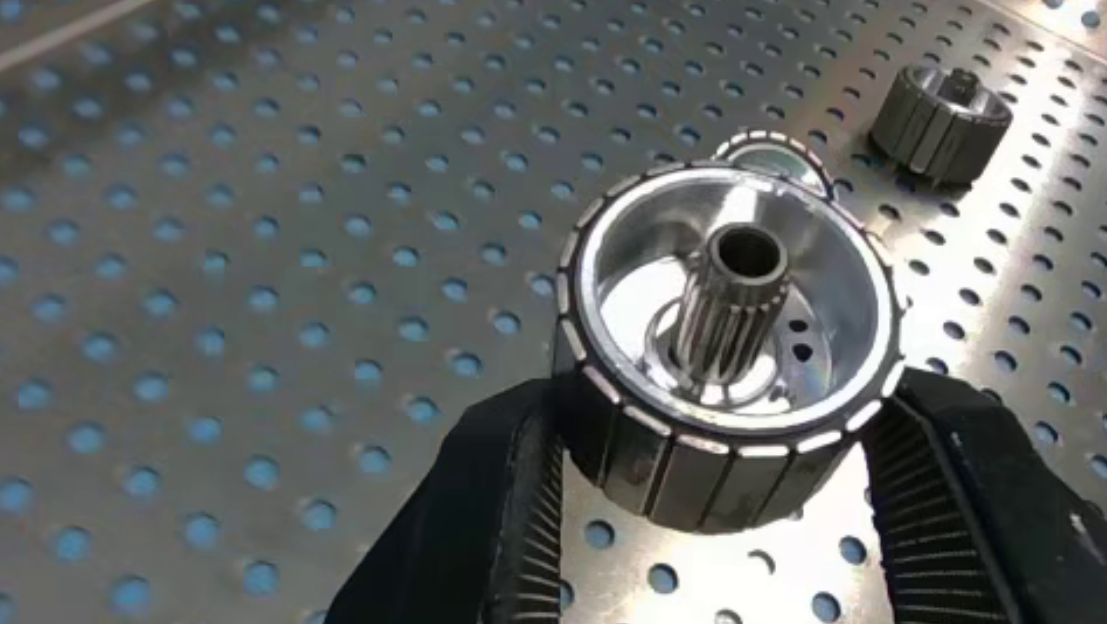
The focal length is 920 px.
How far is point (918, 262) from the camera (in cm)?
27.8
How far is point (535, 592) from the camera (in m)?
0.080
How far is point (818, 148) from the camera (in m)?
0.299
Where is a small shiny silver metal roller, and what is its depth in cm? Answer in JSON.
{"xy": [729, 344], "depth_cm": 9.2}
